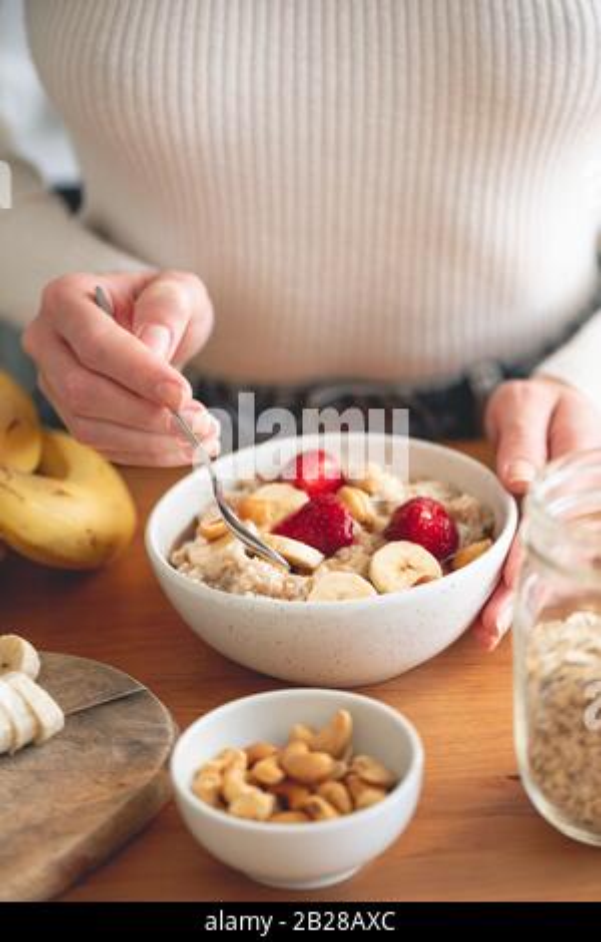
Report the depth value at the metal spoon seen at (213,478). About 92.8 centimeters
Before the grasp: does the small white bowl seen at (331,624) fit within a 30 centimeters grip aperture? Yes
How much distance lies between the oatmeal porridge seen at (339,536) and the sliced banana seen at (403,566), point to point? About 3.7 centimeters
